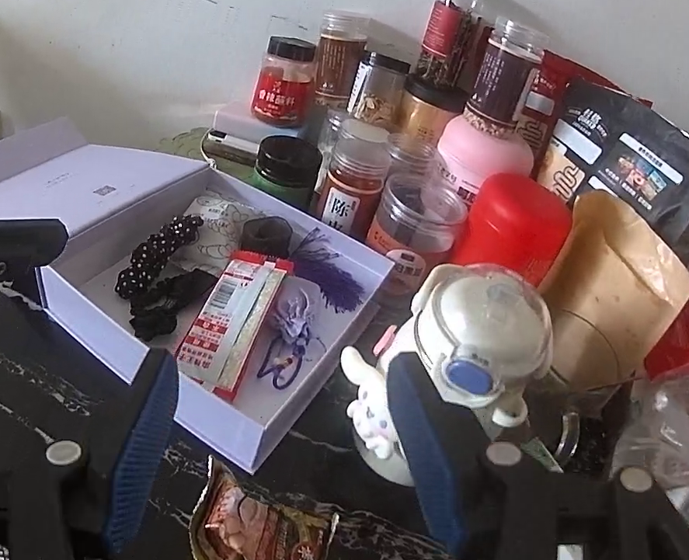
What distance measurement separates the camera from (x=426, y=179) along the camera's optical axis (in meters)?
0.48

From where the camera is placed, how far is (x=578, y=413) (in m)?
0.32

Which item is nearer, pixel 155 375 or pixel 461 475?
pixel 461 475

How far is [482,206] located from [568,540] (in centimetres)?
38.2

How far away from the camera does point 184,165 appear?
475 millimetres

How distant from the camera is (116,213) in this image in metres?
0.39

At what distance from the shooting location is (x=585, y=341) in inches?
15.62

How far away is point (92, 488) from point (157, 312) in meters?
0.32

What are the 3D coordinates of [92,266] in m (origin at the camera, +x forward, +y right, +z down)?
(0.384, -0.224, -0.008)

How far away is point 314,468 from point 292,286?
16.0 centimetres

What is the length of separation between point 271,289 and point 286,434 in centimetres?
12.4

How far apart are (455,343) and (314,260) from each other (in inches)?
9.78

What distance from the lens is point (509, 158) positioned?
466 mm

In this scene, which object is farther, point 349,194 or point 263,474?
point 349,194

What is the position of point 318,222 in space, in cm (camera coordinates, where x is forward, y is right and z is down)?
(46.8, -2.6, -5.6)

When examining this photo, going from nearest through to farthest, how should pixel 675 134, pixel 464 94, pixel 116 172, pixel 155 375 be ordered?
pixel 155 375 → pixel 675 134 → pixel 116 172 → pixel 464 94

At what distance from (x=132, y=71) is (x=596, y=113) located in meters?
0.66

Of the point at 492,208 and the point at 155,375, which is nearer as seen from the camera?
the point at 155,375

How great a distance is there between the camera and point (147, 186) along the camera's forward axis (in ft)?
1.40

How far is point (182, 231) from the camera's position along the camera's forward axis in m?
0.41

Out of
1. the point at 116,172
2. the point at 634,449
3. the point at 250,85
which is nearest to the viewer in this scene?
the point at 634,449

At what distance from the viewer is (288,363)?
388 millimetres

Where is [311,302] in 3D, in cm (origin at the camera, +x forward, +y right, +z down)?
(41.4, -2.9, 2.0)
